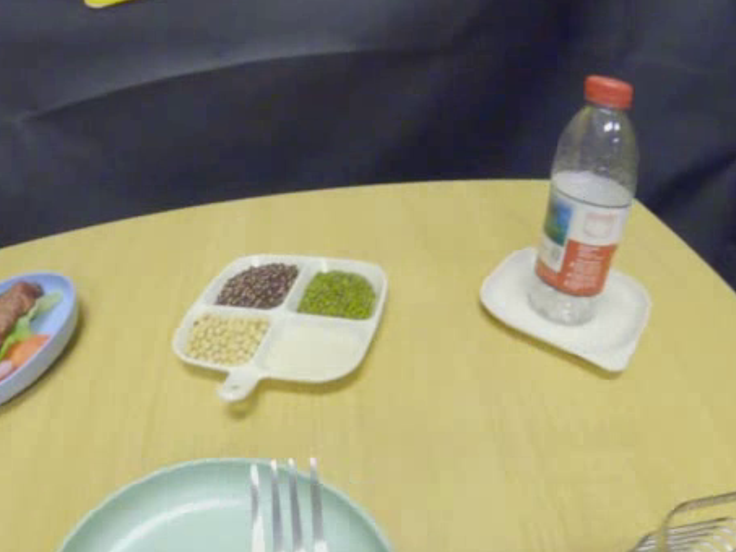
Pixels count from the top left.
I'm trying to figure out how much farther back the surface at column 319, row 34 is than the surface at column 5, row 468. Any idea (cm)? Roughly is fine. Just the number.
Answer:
40
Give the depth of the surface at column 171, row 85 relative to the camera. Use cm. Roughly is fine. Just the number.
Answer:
68
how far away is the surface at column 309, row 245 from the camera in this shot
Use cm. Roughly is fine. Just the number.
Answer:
55
